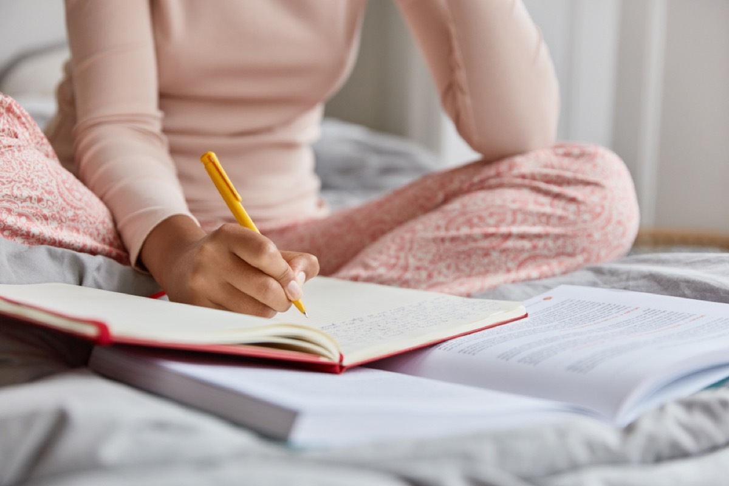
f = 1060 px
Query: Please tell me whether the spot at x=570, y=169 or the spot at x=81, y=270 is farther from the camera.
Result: The spot at x=570, y=169.
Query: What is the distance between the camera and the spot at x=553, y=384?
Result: 614 mm.
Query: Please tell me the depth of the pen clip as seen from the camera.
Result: 733 mm.
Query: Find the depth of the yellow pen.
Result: 735 mm.
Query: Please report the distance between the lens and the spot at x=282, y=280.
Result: 680 mm.
